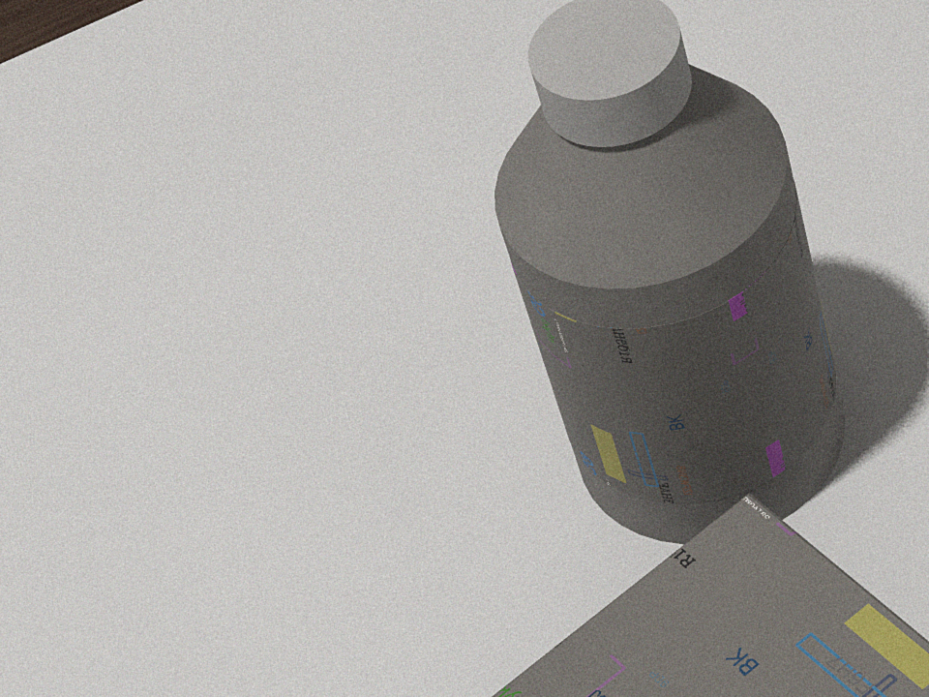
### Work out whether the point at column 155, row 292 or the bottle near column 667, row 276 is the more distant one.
Between the point at column 155, row 292 and the bottle near column 667, row 276, the object deeper in the scene is the point at column 155, row 292.

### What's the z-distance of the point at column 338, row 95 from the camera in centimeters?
The distance between the lens and the point at column 338, row 95 is 77.8 centimeters.

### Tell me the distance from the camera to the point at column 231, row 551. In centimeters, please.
The camera's distance to the point at column 231, row 551 comes out to 68.9 centimeters.

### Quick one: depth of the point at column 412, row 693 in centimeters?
Judging by eye, the point at column 412, row 693 is 65.1 centimeters from the camera.

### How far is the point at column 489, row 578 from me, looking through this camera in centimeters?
Measured from the camera, the point at column 489, row 578 is 66.7 centimeters away.

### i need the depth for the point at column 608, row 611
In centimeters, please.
Seen from the camera, the point at column 608, row 611 lies at a depth of 61.9 centimeters.

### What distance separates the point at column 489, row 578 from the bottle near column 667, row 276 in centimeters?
As the crow flies, the point at column 489, row 578 to the bottle near column 667, row 276 is 10.2 centimeters.

